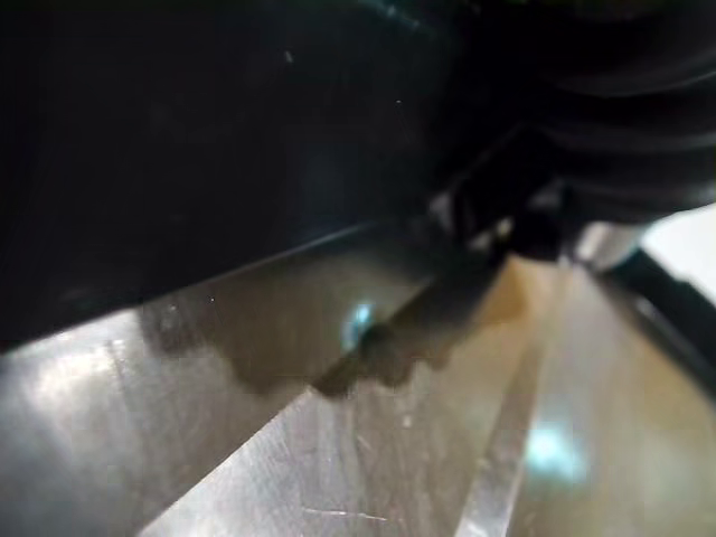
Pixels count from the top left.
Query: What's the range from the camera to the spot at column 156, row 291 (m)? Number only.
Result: 0.065
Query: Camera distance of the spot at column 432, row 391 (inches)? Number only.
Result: 3.4
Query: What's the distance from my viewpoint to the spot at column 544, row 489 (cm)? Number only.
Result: 8.5
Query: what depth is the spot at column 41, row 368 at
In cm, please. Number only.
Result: 8.4
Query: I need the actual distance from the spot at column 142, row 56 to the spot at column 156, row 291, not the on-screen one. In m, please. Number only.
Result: 0.057
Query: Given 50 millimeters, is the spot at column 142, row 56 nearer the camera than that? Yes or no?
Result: no
